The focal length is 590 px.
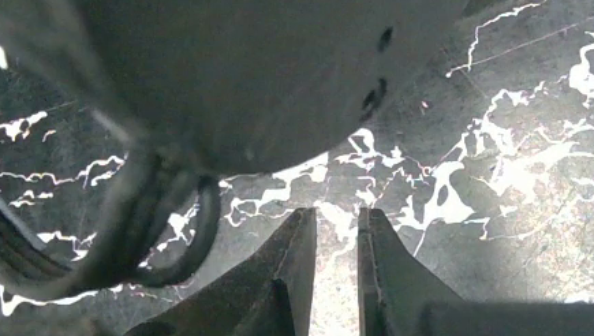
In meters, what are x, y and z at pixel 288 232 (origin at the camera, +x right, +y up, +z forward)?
(-0.001, -0.013, 0.125)

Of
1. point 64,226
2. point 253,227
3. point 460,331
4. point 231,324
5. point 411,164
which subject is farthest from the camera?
point 64,226

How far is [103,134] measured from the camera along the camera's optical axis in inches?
12.76

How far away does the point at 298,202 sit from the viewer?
11.29 inches

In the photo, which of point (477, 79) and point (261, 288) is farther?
point (477, 79)

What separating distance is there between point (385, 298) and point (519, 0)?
0.22 metres

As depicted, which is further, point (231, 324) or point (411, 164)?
point (411, 164)

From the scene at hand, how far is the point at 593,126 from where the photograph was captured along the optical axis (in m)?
0.25

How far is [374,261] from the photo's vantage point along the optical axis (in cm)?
10.3

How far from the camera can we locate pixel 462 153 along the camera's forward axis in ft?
0.87

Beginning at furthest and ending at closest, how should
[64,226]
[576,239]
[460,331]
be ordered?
1. [64,226]
2. [576,239]
3. [460,331]

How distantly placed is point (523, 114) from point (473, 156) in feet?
0.10

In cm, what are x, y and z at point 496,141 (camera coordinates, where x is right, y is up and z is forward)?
(9.0, 1.2, 25.9)

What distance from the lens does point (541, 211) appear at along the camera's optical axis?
9.87 inches

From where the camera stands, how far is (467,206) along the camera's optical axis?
0.856 feet

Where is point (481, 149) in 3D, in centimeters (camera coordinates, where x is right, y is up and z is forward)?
(8.4, 0.8, 26.1)

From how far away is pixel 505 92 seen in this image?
260 mm

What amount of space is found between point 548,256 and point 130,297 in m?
0.20

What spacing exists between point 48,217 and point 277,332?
27.5 cm

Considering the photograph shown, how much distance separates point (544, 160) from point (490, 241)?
0.04 metres

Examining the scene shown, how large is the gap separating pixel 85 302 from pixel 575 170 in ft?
0.82

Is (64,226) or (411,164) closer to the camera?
(411,164)

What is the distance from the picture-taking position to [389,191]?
0.896ft
